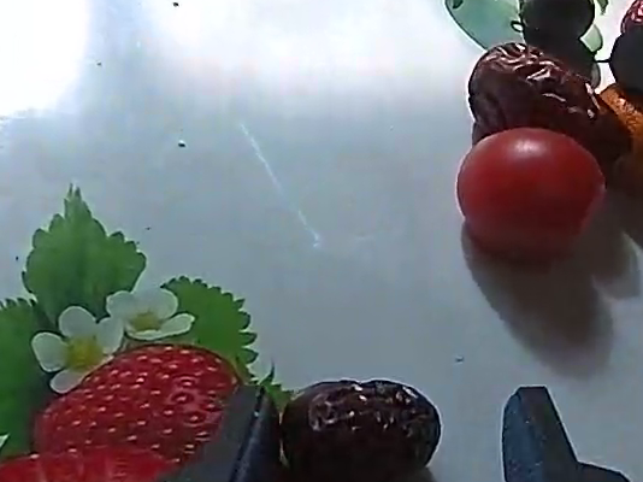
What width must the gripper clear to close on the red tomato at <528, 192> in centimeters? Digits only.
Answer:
3.1
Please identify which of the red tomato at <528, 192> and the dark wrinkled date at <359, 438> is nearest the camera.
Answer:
dark wrinkled date
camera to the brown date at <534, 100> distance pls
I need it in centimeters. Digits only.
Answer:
17.5
